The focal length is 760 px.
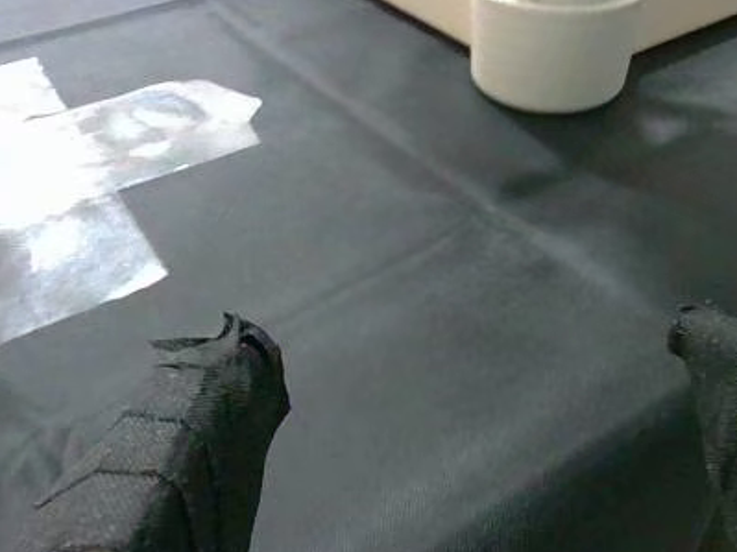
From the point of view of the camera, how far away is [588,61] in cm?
22.2

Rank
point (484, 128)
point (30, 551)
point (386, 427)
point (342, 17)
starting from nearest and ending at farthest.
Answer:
point (30, 551) < point (386, 427) < point (484, 128) < point (342, 17)

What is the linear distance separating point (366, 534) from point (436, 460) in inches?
0.74

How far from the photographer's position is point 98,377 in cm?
16.0

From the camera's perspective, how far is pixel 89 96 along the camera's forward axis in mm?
258

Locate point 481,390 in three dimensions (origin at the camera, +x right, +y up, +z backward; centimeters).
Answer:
(2.3, -2.3, -14.8)

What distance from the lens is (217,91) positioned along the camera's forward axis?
25.7 centimetres

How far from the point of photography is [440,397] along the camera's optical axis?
5.82 inches

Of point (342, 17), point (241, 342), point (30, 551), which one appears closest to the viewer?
point (30, 551)

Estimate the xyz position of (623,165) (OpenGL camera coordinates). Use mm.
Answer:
(72, 31, -207)

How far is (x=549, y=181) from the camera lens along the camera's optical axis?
20.3cm

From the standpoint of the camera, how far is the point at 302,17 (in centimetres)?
30.3

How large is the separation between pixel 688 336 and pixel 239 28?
0.241 metres

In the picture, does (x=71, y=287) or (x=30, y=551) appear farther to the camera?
(x=71, y=287)

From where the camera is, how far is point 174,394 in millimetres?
82

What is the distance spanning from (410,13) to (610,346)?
18.9cm

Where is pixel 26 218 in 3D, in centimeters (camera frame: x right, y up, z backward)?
(-9.0, 1.5, -20.6)

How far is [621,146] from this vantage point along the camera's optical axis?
214mm

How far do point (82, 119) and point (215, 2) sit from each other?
10.2 cm

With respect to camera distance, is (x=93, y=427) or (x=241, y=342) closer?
(x=241, y=342)

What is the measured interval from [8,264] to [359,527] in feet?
0.382

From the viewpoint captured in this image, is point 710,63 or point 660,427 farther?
point 710,63
